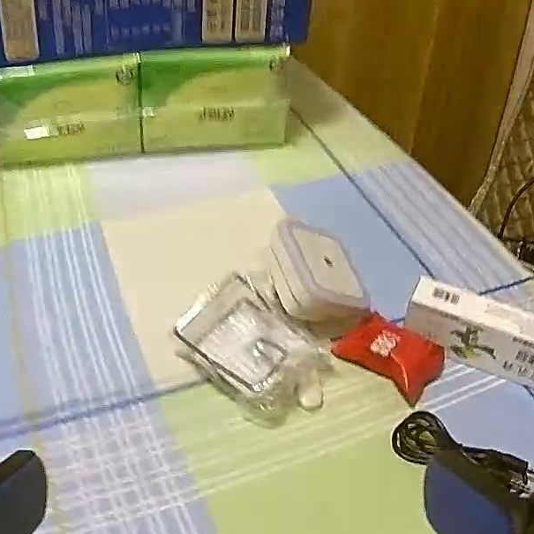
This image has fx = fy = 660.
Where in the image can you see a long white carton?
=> (501, 340)
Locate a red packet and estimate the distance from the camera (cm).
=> (387, 352), 39.4 centimeters
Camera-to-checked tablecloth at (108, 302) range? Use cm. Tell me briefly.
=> Around 44.5 centimeters.
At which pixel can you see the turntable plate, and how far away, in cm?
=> I can't spot any turntable plate.
